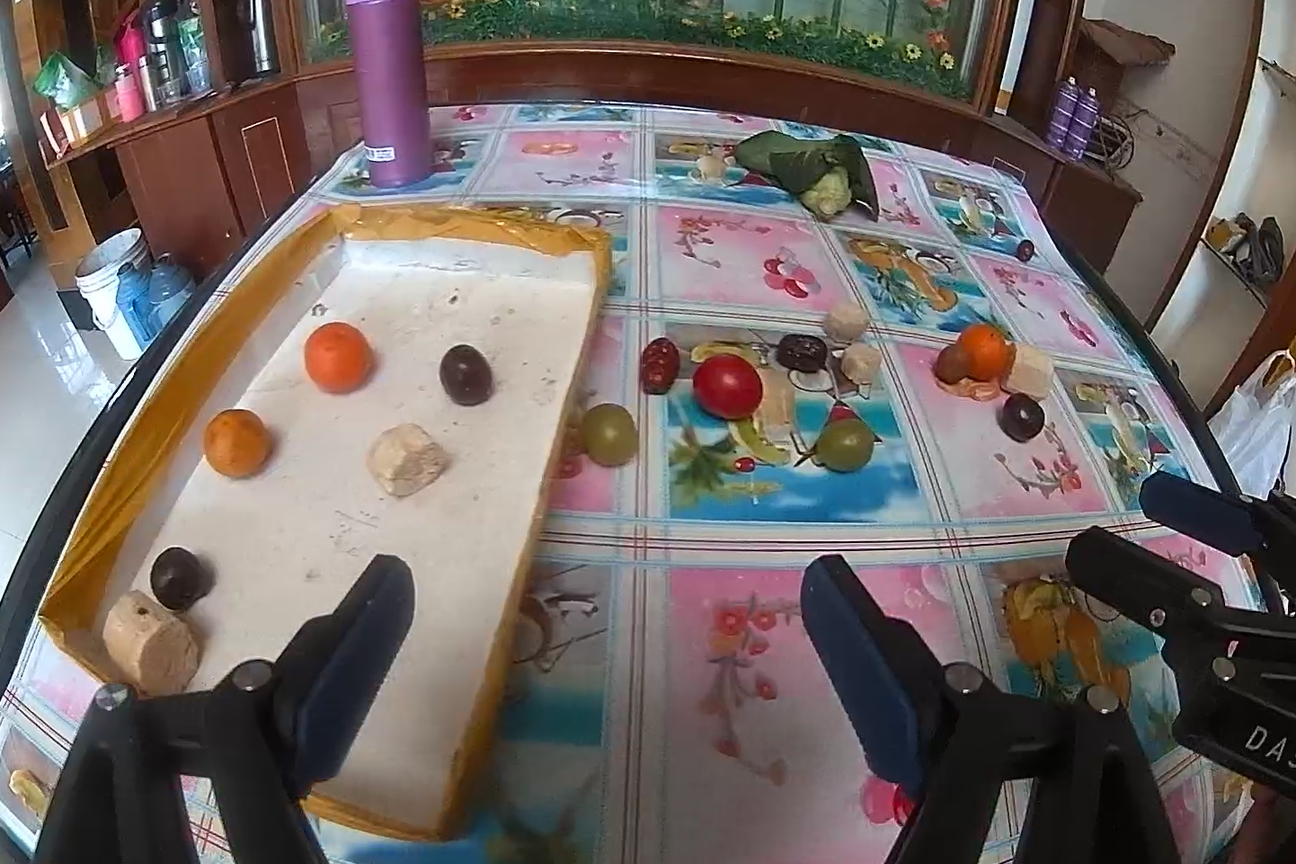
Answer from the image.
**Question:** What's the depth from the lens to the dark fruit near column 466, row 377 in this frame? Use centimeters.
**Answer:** 24.5

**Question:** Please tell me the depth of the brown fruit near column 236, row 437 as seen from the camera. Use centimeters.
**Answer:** 20.4

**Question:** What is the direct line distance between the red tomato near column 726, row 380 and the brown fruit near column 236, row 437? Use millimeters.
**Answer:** 221

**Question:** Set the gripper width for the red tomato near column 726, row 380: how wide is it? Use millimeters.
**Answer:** 32

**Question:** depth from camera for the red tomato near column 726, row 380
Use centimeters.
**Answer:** 24.2

